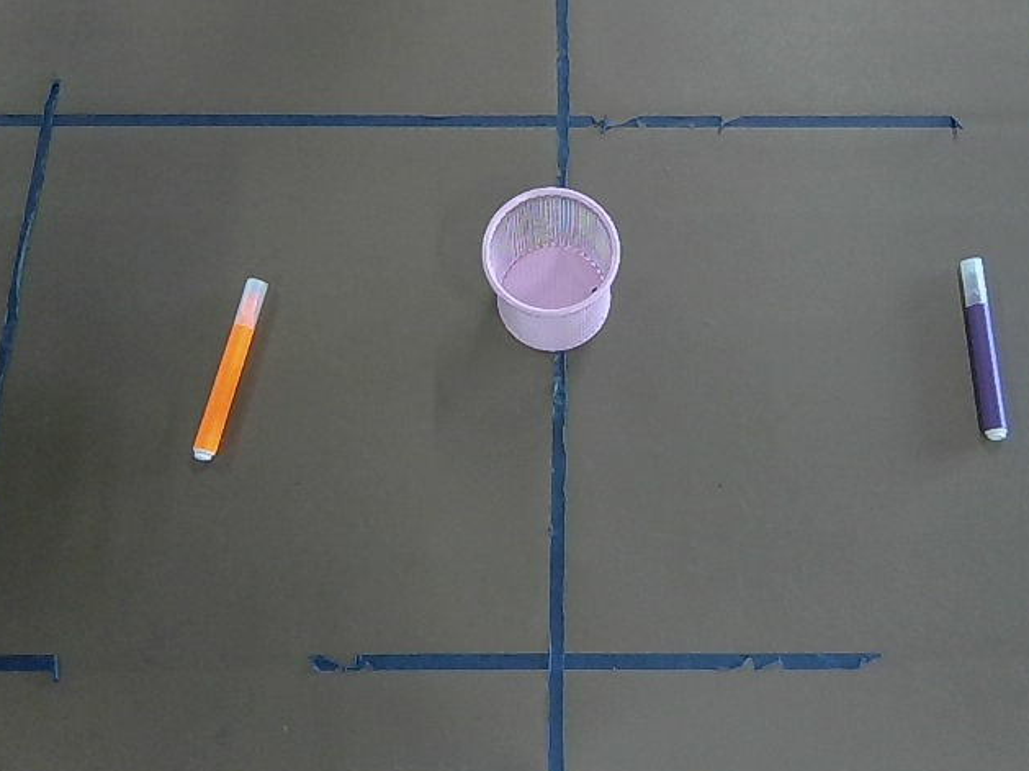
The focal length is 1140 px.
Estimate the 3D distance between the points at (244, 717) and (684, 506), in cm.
32.0
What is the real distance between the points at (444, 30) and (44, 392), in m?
0.407
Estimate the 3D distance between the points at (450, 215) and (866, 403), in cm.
33.6
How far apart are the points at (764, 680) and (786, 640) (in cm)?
2.9
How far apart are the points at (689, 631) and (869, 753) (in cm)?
13.6
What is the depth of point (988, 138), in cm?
89.6
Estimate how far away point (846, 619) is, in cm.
76.8
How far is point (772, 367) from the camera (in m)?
0.828
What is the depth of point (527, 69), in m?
0.917
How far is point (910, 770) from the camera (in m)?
0.735
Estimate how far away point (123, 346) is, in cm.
82.9
